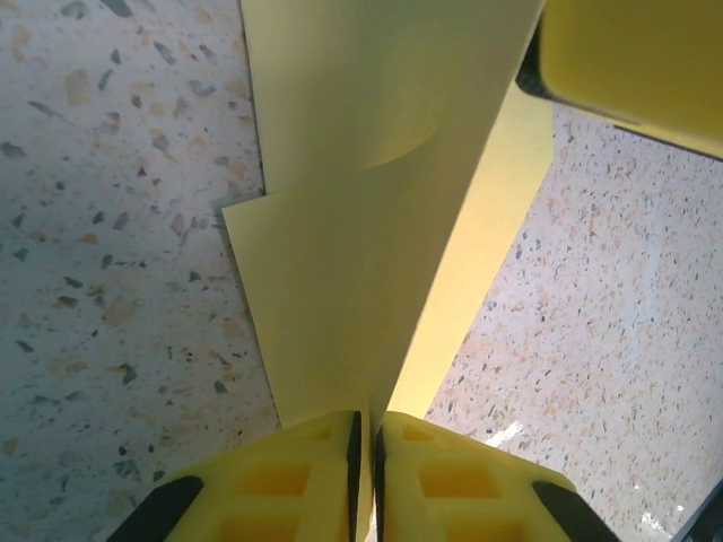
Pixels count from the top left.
Checking: how far is the surface at <681, 265> from my camera right now?
Options: 21cm | 31cm
=> 21cm
distance from the surface at <681, 265> to the surface at <140, 377>?
Options: 23cm | 45cm
=> 23cm
Compute the depth of the surface at <140, 377> in camera coordinates.
Options: 44cm | 14cm | 25cm | 8cm
=> 8cm
Give me the range from the camera to the surface at <25, 516>.
Options: 12cm | 4cm | 7cm | 2cm
=> 7cm
depth of the surface at <338, 241>
Options: 6cm | 10cm
=> 10cm
Give an estimate of the distance between the surface at <434, 132> and the surface at <120, 465>.
Options: 25cm | 16cm | 10cm | 40cm
=> 10cm
the surface at <302, 72> or the surface at <434, 132> nearer to camera
Options: the surface at <302, 72> | the surface at <434, 132>
=> the surface at <302, 72>
Depth of the surface at <120, 465> from the viewer?
Options: 21cm | 8cm | 13cm
=> 8cm
